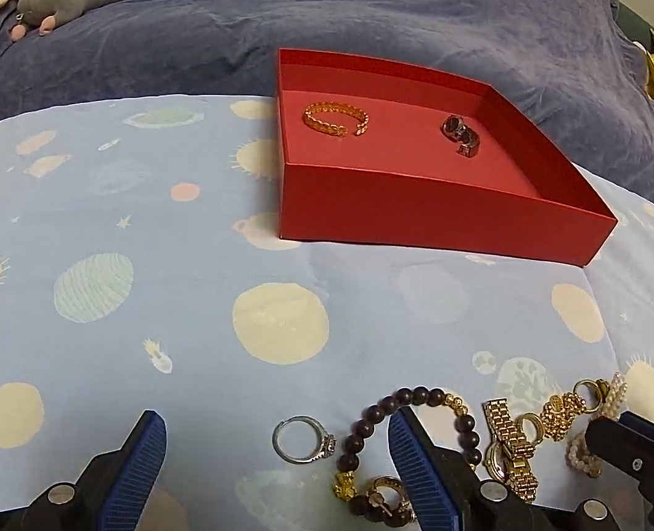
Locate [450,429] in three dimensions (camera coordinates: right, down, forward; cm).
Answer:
(5.6, 7.0, 15.1)

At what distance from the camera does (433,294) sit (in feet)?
0.669

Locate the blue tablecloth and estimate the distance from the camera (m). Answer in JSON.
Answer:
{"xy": [92, 288], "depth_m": 0.172}

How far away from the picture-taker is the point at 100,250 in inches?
7.52

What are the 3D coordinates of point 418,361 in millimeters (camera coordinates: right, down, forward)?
(44, 44, 173)

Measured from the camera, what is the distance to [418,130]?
35.2 centimetres

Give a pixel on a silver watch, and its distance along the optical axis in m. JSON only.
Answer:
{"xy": [460, 134], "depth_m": 0.344}

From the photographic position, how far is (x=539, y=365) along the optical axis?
0.602 feet

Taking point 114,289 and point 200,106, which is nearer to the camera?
point 114,289

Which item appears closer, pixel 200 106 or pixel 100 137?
pixel 100 137

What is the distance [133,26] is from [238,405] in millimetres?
883

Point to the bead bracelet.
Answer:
(373, 414)

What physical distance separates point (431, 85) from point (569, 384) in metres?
0.331

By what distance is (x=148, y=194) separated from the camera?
229mm

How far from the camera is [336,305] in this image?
0.188 m

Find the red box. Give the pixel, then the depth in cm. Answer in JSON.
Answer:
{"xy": [431, 208], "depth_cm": 20.5}

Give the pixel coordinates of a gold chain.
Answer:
(561, 414)

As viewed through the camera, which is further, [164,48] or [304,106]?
[164,48]

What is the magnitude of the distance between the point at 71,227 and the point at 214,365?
13.9cm

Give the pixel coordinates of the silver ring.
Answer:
[302, 439]

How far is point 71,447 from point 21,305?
0.091 metres

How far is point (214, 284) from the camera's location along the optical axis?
18.6 centimetres

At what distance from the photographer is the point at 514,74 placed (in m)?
0.748
